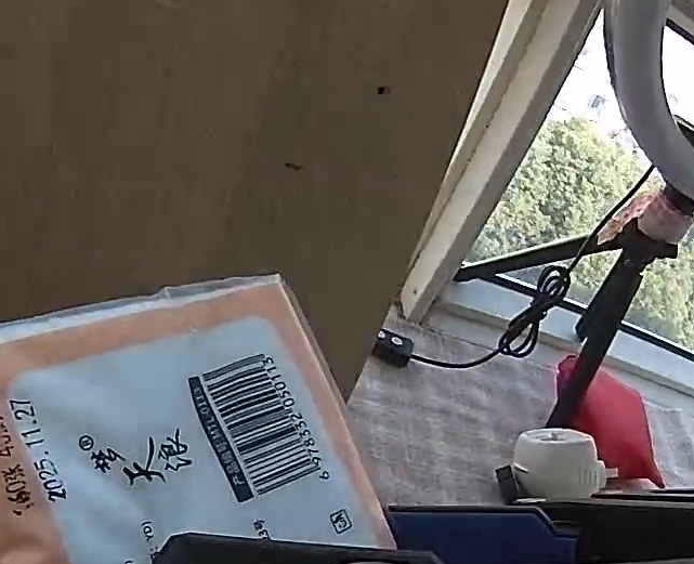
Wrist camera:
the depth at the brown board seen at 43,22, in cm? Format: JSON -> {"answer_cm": 29.2}
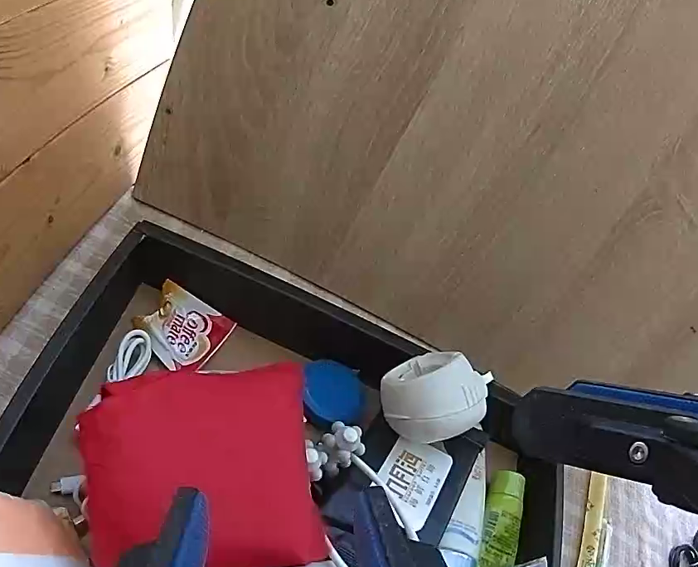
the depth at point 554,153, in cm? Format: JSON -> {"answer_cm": 33.1}
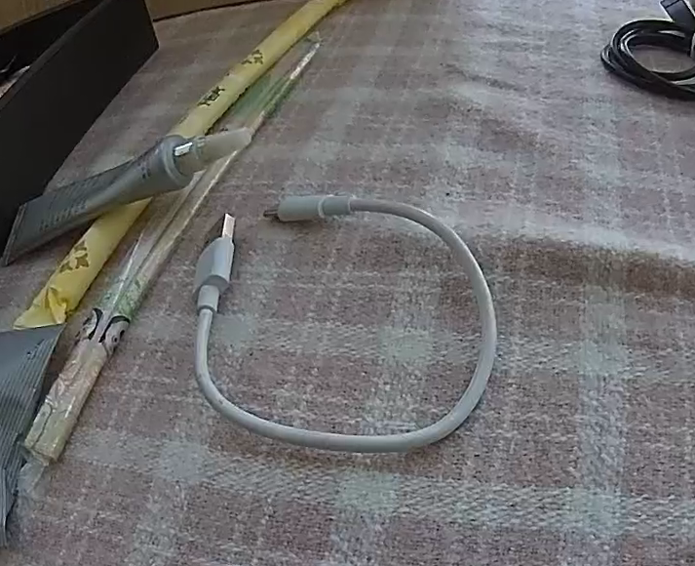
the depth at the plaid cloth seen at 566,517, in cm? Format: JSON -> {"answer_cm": 11.0}
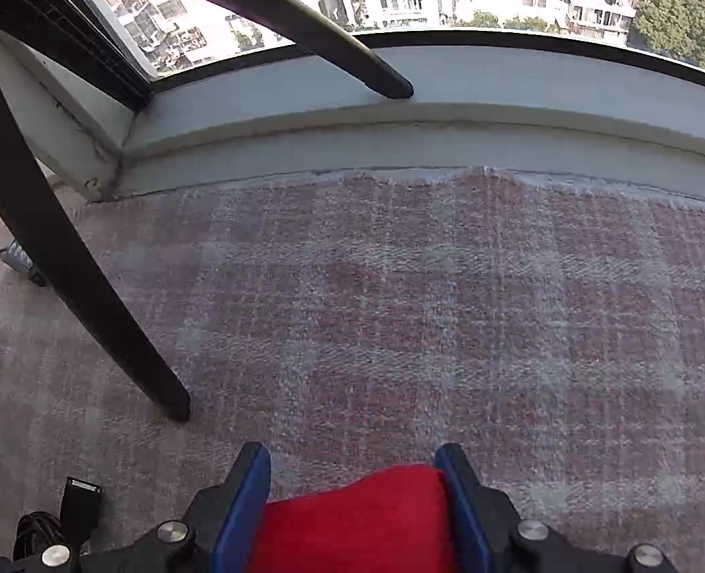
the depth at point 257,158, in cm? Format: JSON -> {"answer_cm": 18.4}
